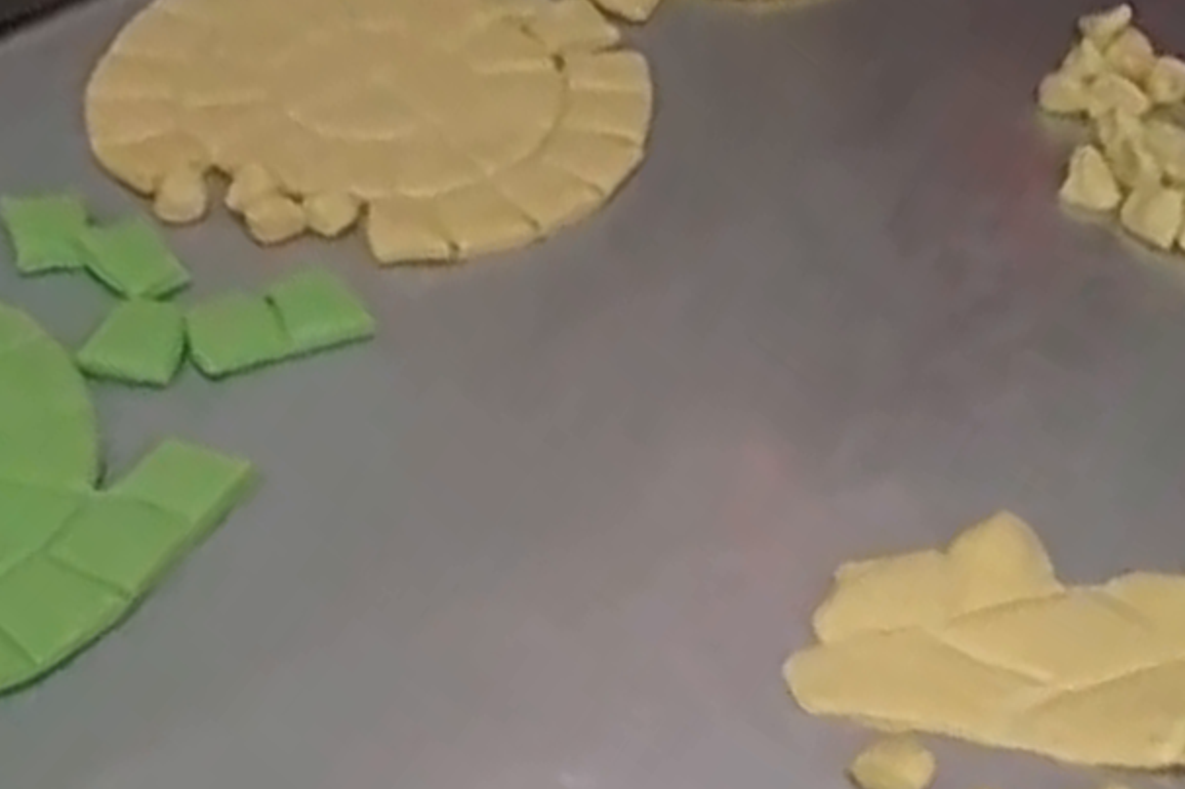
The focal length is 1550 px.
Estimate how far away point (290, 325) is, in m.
0.756
